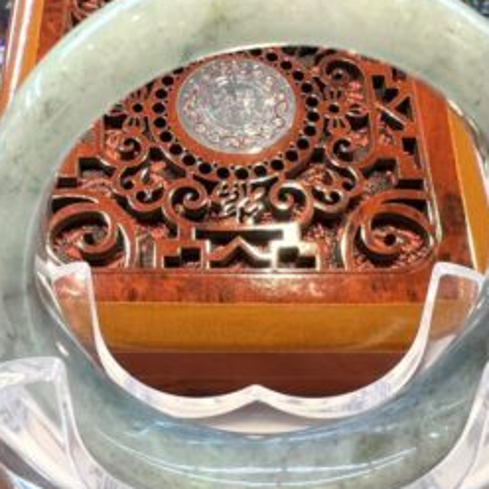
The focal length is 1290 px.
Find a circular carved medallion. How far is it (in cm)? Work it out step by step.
Pixel: (235, 105)
Edge pixels: (178, 99), (294, 111)
Apparent size = √((294 − 178)² + (111 − 99)²) = 117 px
Actual size ≈ 2.0 cm
Distance from the camera = focal length × actual size / apparent size = 1290 × 2.0 / 117 = 22.1 cm
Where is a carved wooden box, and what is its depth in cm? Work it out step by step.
Pixel: (253, 196)
Edge pixels: (12, 50), (422, 298)
Apparent size = √((422 − 12)² + (298 − 50)²) = 479 px
Actual size ≈ 8.1 cm
Distance from the camera = focal length × actual size / apparent size = 1290 × 8.1 / 479 = 21.8 cm
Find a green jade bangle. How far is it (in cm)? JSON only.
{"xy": [243, 24], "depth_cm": 15.1}
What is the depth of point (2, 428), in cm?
16.0
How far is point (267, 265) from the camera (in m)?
0.212
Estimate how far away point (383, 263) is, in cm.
21.2
